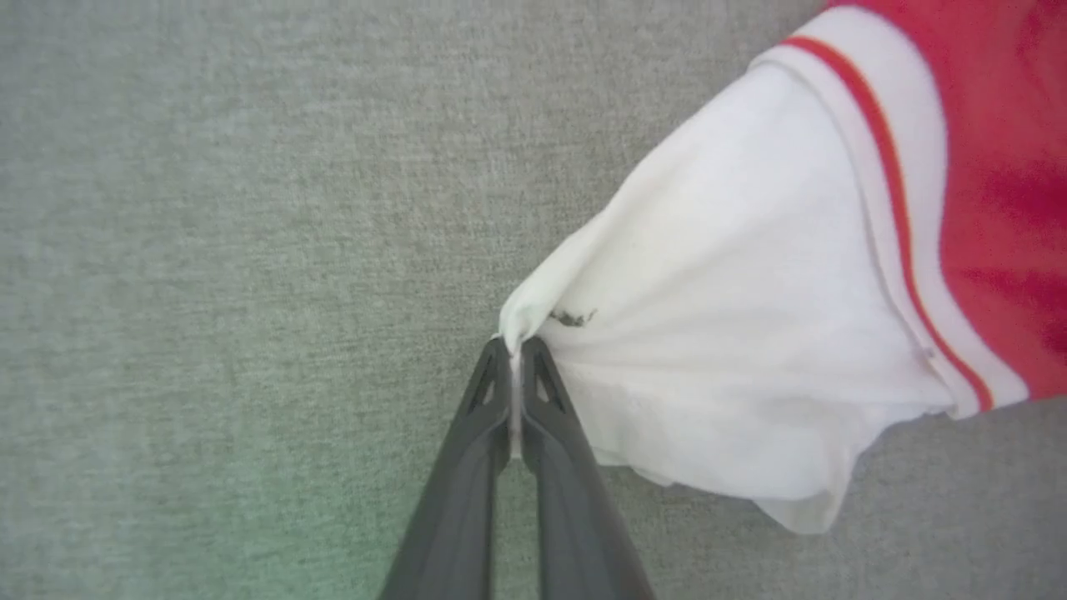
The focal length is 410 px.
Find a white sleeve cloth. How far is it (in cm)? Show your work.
Pixel: (723, 332)
Edge pixels: (613, 464), (864, 215)
Size in pixels = sqrt((864 - 613)^2 + (464 - 215)^2) = 354 px
True size: about 8.5 cm
Depth = focal length * true size / size in pixels = 410 * 8.5 / 354 = 9.8 cm
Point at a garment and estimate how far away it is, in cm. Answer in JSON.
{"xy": [764, 309], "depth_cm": 9.6}
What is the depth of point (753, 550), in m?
0.10
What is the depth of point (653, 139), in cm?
9.5
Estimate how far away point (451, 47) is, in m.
0.09
